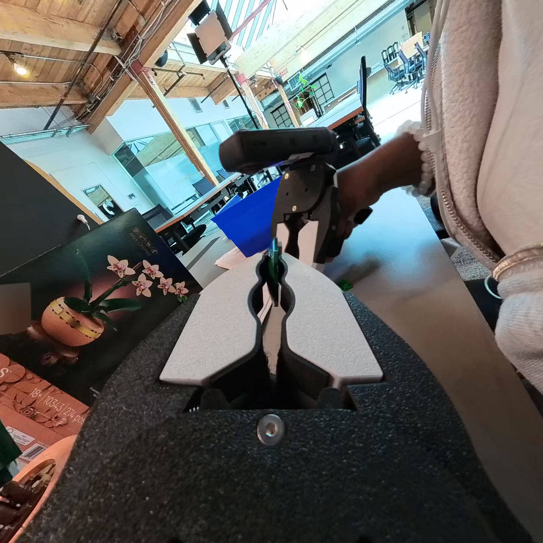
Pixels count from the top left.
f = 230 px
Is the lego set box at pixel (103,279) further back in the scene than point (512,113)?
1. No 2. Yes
2. Yes

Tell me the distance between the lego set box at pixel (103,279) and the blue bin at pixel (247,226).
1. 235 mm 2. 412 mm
1. 235 mm

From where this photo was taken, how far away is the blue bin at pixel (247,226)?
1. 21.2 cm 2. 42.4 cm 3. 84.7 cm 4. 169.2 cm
2. 42.4 cm

